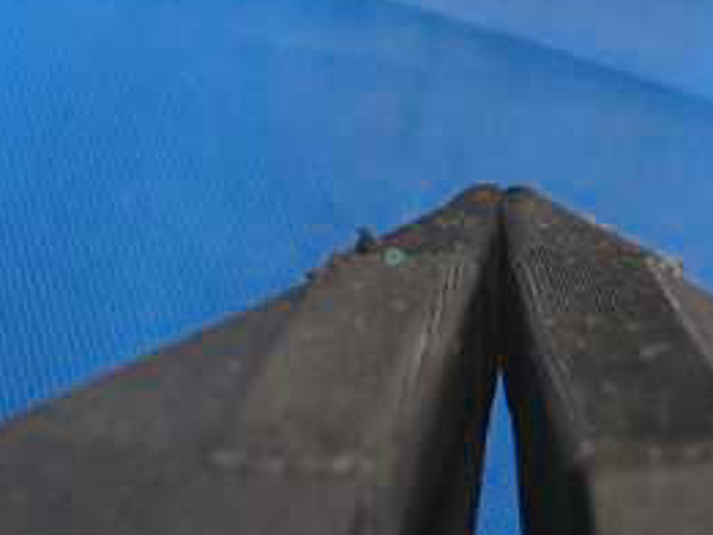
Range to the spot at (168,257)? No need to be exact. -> Looks like 28 centimetres.
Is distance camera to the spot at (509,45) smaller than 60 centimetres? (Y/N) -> Y
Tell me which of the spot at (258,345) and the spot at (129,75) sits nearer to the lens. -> Should be the spot at (258,345).
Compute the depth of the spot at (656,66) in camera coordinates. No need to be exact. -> Roughly 30 centimetres.
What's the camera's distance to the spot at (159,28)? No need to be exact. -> About 31 centimetres from the camera.
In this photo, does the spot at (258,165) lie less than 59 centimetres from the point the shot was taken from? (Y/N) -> Y
